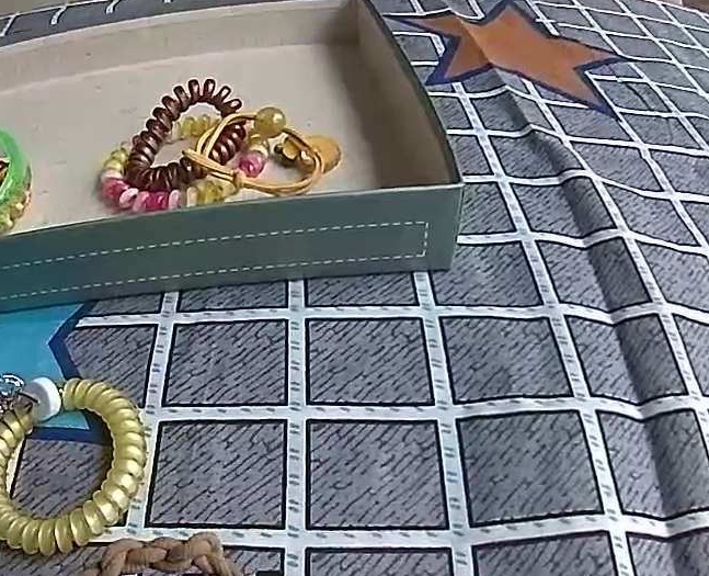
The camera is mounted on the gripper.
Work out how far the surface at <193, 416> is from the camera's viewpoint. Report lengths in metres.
Approximately 0.190 metres

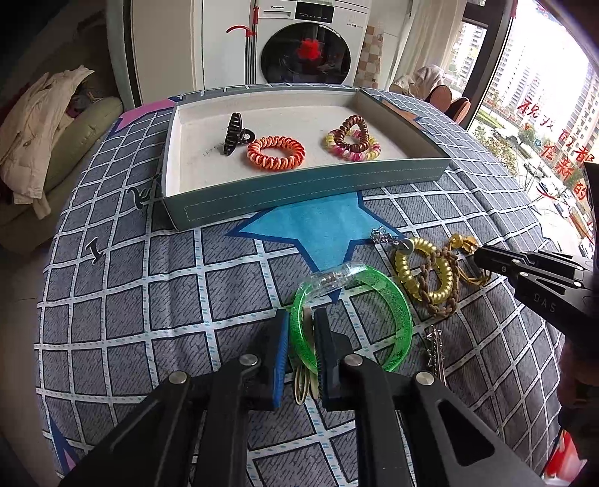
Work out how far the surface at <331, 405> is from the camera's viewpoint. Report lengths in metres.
Approximately 0.062 metres

